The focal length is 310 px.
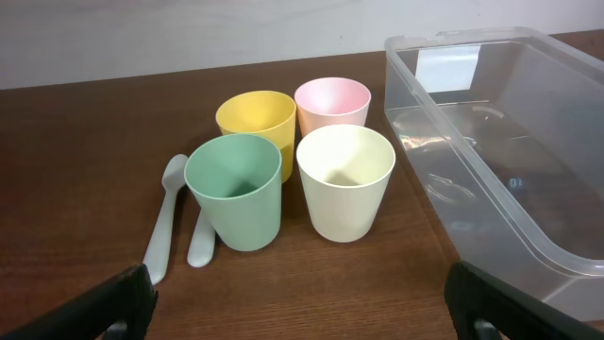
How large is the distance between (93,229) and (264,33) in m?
0.424

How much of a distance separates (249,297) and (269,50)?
0.470 m

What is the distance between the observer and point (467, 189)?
22.5 centimetres

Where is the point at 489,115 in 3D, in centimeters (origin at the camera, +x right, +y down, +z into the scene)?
(25.1, -7.4, 41.1)

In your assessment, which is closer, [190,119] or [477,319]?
[477,319]

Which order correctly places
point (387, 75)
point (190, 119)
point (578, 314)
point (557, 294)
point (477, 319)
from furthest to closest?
point (190, 119)
point (387, 75)
point (578, 314)
point (557, 294)
point (477, 319)

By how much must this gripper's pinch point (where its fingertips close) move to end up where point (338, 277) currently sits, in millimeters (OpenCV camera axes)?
(30, 54, 157)

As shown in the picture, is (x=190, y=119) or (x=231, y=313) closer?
(x=231, y=313)

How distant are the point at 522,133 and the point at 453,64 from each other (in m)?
0.121

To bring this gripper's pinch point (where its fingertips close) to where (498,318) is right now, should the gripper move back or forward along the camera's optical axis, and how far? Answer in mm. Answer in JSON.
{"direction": "back", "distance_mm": 23}

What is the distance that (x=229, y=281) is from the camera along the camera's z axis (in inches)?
10.01

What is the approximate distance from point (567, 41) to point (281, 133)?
2.097 ft

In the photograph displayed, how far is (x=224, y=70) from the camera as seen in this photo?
57.4 centimetres

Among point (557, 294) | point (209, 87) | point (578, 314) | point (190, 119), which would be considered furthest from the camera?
point (209, 87)

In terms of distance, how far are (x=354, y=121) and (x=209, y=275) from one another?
7.42 inches

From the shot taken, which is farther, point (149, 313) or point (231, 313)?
point (231, 313)

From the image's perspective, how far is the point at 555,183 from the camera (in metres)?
0.314

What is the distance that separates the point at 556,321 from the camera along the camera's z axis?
0.194 feet

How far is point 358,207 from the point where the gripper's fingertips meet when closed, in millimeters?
140

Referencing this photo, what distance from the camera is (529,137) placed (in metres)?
0.371

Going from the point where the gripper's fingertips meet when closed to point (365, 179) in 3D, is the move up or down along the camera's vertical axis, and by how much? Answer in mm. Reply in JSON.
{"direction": "up", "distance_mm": 26}

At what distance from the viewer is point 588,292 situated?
0.172 meters

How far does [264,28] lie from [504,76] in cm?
39.1

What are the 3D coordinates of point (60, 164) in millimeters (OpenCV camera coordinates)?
(-309, -8, 387)

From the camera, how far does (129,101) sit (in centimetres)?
50.3

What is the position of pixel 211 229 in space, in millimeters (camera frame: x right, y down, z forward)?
(-86, 54, 287)

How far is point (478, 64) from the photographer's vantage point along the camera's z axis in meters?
0.397
